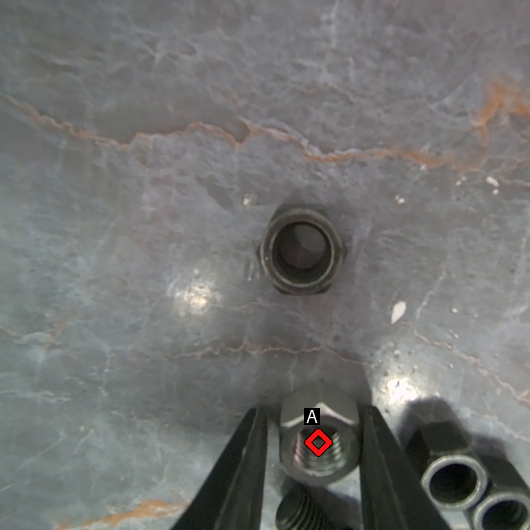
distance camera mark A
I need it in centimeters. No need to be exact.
10 cm
